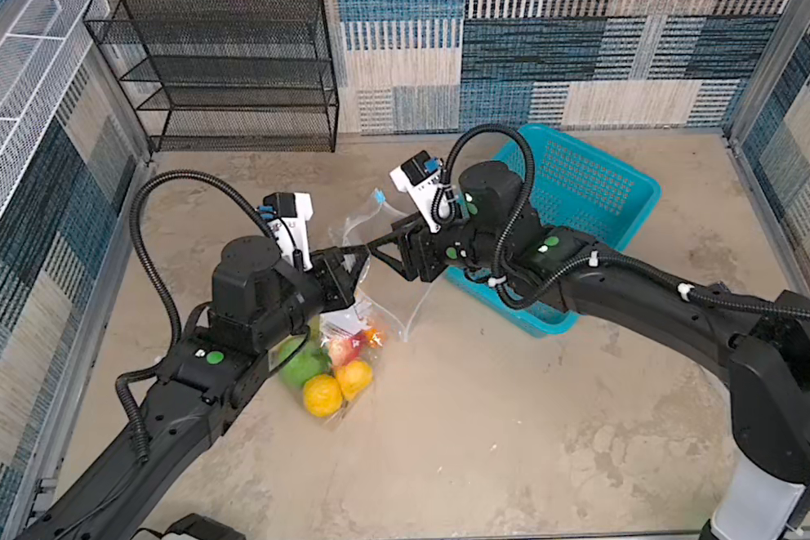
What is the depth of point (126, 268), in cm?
106.0
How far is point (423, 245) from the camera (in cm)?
72.6
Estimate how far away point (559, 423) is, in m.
0.878
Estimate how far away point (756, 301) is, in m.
0.509
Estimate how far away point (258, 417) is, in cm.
88.6
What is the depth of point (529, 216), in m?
0.675
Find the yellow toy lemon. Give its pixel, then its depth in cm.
(355, 377), 87.7 cm
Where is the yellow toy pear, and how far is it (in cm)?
(322, 392), 85.2 cm
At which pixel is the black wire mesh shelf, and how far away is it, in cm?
(209, 59), 112.2 cm
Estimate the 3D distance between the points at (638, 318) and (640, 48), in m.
0.701
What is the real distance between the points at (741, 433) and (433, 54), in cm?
79.9
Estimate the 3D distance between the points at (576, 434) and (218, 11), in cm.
87.1
